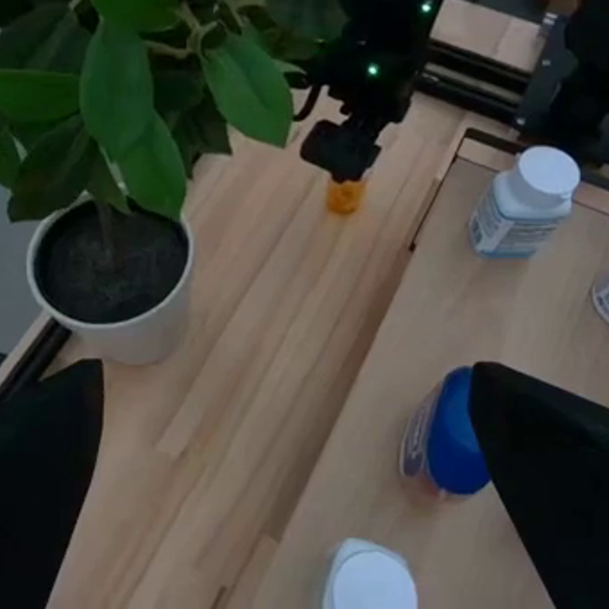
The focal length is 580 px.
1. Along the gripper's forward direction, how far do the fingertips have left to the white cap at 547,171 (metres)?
0.282 m
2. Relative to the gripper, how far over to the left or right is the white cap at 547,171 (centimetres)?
right by 18.4 cm
